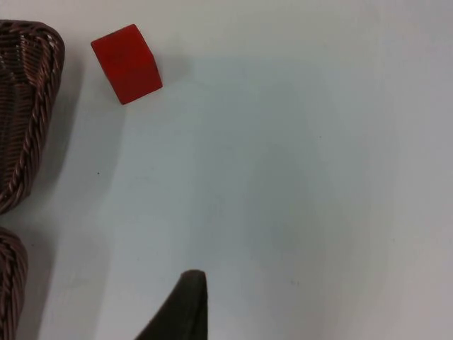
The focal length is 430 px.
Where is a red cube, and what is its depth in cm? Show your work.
Location: (124, 56)
Edge pixels: (105, 74), (151, 52)
Apparent span = sqrt((151 - 105)^2 + (74 - 52)^2) = 51 px
Actual span: about 4.9 cm
Depth = focal length * actual span / apparent span = 430 * 4.9 / 51 = 41.3 cm
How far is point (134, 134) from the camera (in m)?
0.445
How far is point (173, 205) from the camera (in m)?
0.417
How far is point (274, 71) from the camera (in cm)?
47.1
